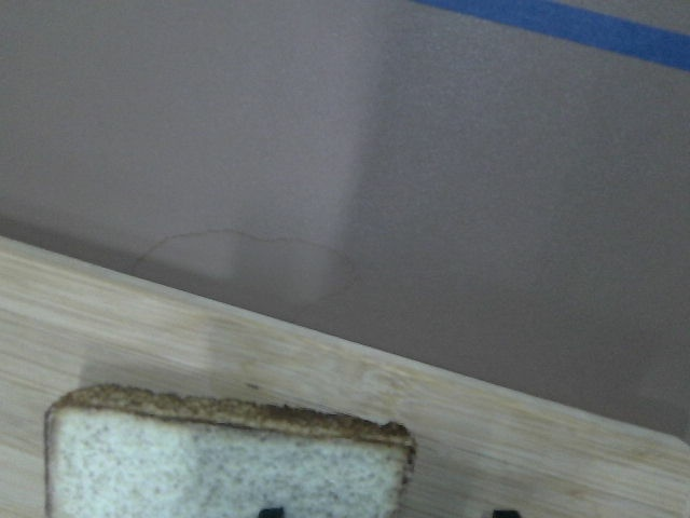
Prompt: what depth is the spot at [94, 232] at
Response: 176 millimeters

Prompt: dist the spot at [301, 130] to the spot at [494, 66]?
Response: 65 millimeters

Prompt: The spot at [173, 434]: more than 300 millimeters from the lens or not? Reply YES or NO.
Response: NO

Prompt: Need depth of the spot at [272, 108] from the camera.
Response: 167 millimeters

